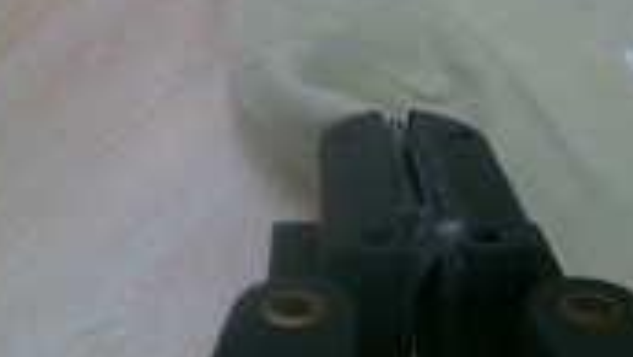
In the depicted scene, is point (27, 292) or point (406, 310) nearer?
point (406, 310)

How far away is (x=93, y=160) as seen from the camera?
0.124 m

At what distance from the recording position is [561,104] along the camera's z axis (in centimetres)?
13.1

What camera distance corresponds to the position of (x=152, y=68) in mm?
129

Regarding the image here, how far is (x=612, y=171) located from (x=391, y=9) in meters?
0.044

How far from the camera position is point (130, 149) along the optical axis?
0.125 meters

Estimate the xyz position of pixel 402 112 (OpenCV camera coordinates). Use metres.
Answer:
(0.012, -0.009, 0.111)

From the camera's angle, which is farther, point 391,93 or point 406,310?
point 391,93

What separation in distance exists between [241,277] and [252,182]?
1.5 cm

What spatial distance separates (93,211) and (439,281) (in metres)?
0.062

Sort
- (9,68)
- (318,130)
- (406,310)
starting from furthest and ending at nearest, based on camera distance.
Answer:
1. (9,68)
2. (318,130)
3. (406,310)

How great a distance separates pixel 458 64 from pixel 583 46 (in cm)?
2.9

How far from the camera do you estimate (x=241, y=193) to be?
125 millimetres

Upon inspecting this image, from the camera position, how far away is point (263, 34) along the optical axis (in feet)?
0.426

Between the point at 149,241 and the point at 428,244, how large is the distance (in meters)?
0.054

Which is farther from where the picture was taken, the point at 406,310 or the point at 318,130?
the point at 318,130

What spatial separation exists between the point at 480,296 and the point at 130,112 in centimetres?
7.1

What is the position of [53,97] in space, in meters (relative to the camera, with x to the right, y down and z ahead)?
(-0.042, -0.013, 0.127)

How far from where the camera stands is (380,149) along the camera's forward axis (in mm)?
95

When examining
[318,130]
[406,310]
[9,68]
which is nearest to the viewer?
[406,310]

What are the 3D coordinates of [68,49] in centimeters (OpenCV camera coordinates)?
(-4.1, -2.1, 12.9)

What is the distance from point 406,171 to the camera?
9.4 centimetres

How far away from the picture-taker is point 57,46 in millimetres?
129
